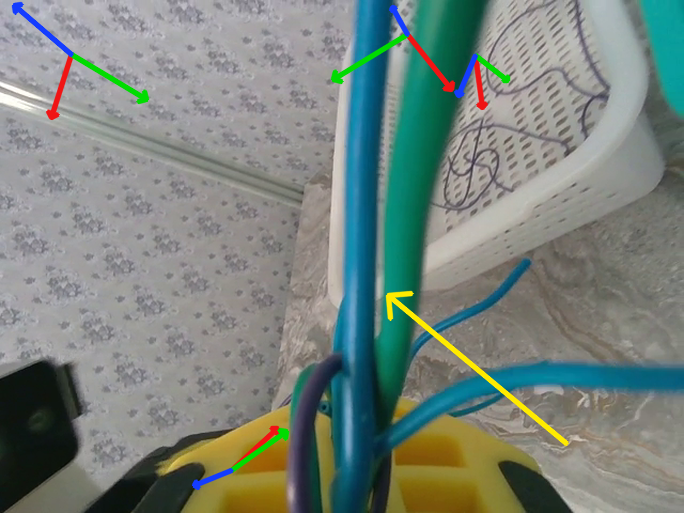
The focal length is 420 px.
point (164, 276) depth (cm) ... 74.1
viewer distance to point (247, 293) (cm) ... 80.7
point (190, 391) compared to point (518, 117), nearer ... point (518, 117)
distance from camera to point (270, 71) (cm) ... 61.5
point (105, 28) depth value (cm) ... 57.2
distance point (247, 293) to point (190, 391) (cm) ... 20.2
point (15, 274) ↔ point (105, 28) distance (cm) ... 39.1
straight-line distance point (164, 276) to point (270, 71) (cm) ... 39.6
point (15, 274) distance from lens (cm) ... 63.6
